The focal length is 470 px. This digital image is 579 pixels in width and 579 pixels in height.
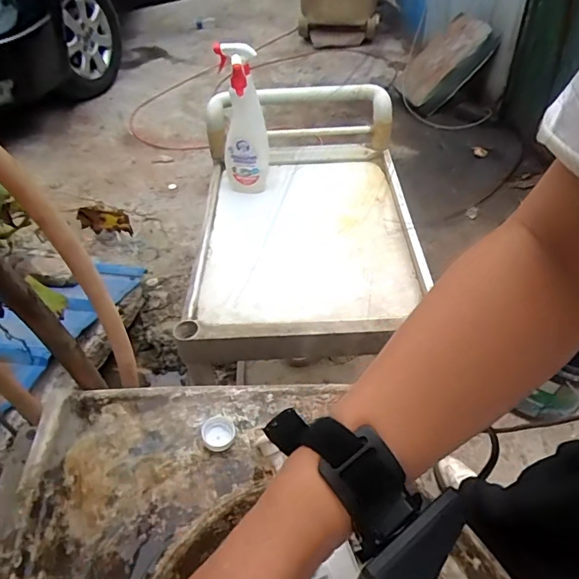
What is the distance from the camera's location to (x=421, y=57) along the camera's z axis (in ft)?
7.409

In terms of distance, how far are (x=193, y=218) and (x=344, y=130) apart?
3.115ft

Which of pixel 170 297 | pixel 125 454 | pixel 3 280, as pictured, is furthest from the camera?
pixel 170 297

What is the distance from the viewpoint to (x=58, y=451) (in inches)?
16.96

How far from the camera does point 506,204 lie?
1.939 meters

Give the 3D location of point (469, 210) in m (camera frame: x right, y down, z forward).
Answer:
(0.728, -0.322, 1.903)

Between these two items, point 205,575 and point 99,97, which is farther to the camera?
point 99,97

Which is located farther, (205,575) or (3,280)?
(3,280)

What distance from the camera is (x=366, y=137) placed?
1138 millimetres

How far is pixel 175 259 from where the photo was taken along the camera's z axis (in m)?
1.777

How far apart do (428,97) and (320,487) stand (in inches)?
92.35

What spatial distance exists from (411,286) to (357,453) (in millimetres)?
646

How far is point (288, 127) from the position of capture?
1.099 m

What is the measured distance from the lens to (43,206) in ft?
1.382

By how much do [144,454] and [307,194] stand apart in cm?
78.0

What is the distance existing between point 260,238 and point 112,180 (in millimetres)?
1285

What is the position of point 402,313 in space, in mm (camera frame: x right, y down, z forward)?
(193, 41, 804)

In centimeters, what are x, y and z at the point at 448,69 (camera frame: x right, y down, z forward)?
(73.1, -100.9, 215.9)

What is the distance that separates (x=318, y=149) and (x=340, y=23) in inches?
67.24

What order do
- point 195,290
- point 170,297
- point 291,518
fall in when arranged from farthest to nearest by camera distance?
1. point 170,297
2. point 195,290
3. point 291,518

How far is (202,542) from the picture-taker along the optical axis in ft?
1.333

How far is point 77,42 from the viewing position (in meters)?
2.231

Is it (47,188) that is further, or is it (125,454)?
(47,188)
